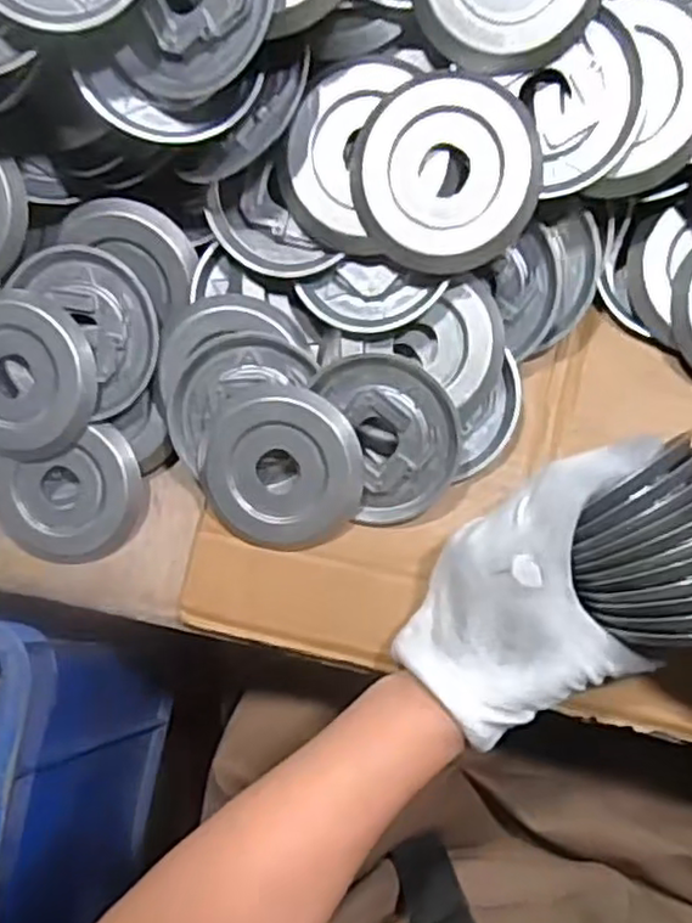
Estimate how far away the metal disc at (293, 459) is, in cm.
40.7
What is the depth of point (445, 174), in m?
0.35
